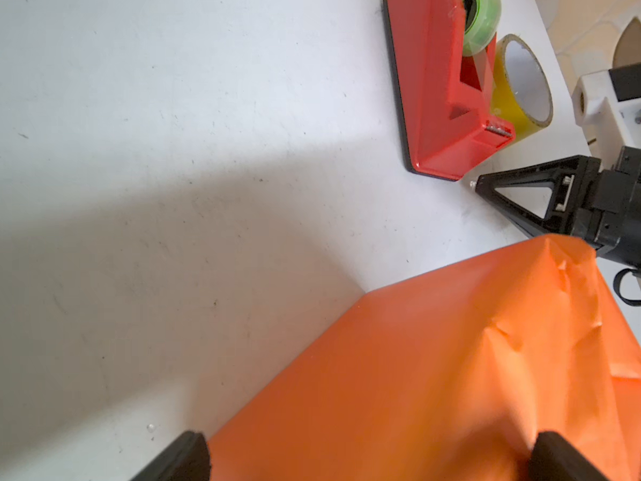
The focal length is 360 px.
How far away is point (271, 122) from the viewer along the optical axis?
0.22 metres

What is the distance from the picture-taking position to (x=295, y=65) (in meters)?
0.24

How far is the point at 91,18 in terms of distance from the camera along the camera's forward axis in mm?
190

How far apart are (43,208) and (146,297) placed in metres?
0.05

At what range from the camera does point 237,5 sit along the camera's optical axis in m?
0.23

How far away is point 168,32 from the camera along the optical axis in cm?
20.6

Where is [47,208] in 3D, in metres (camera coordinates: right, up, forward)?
(-0.108, 0.012, 0.163)

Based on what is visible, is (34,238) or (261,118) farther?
(261,118)

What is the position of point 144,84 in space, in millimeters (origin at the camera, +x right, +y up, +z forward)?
(-85, 72, 194)

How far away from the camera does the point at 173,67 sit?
0.667 ft

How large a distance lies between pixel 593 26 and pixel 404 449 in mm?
696

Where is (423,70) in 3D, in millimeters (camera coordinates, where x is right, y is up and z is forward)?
(79, 119, 263)

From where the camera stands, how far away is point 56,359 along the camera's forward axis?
15.2cm

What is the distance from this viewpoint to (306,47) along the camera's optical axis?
25.4cm

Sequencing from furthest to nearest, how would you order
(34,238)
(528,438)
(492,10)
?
(492,10)
(34,238)
(528,438)

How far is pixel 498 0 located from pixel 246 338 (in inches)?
10.72

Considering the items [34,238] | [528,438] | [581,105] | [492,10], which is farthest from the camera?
[581,105]

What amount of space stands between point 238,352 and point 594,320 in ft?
0.51

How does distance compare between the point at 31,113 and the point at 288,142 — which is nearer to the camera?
the point at 31,113

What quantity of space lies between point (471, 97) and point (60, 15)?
0.771 feet

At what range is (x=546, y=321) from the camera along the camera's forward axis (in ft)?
0.34

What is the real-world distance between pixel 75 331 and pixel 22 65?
107mm

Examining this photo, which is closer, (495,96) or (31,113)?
(31,113)
